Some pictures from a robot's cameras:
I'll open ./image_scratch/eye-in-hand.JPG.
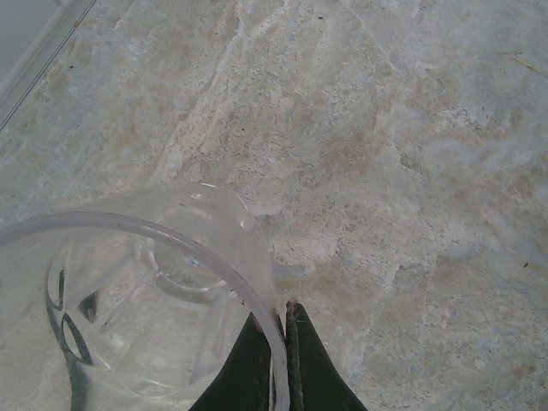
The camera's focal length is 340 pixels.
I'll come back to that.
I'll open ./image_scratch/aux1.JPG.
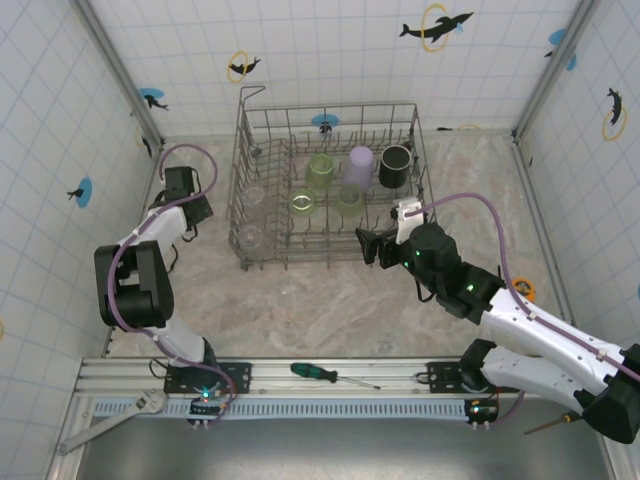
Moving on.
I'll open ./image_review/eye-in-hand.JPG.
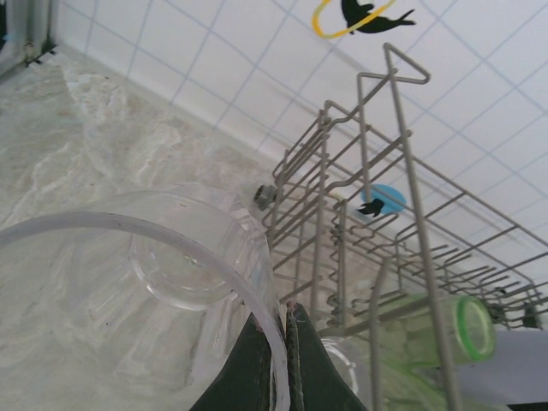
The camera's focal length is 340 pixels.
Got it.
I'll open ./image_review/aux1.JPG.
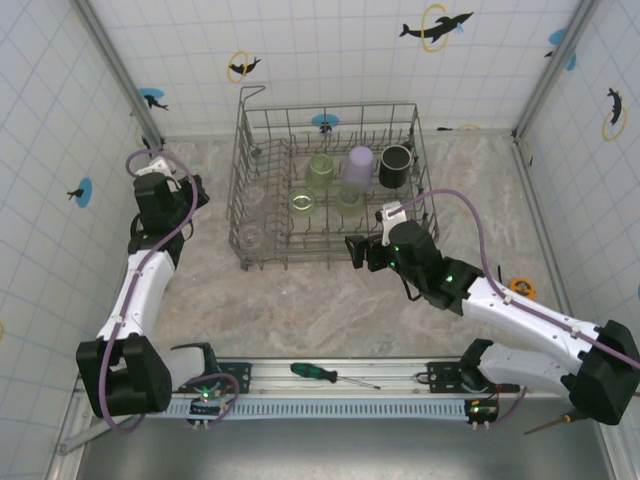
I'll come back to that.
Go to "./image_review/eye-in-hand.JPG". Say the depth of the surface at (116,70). 48.0 centimetres
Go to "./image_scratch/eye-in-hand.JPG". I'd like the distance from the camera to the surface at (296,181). 18.6 centimetres
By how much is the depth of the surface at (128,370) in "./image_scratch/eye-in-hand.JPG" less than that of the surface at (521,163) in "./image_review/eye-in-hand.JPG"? 33.4 centimetres
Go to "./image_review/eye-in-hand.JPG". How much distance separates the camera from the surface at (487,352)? 33.3 centimetres
